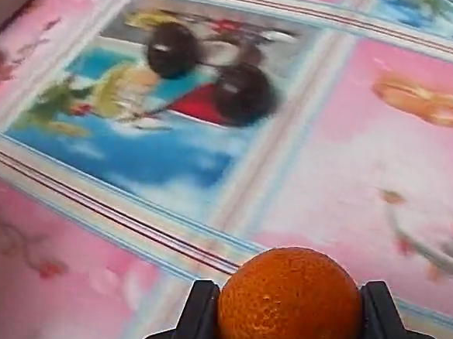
Question: If the only one of the dark round fruit @ (173,50) and the orange @ (289,309) left unmoved is the one nearest the lens, is the orange @ (289,309) left unmoved?
Answer: Yes.

Question: Which of the dark round fruit @ (173,50) or the orange @ (289,309) would come nearer the other if slid leftward in the camera's view?
Answer: The orange.

Question: Suppose you list the objects from nearest to farthest relative to the camera. Is the dark round fruit @ (173,50) listed earlier than the orange @ (289,309)?
Answer: No.

Question: Panning a tight window horizontally from the orange @ (289,309) toward the dark round fruit @ (173,50): is that a pan to the left or right?
Answer: Left.

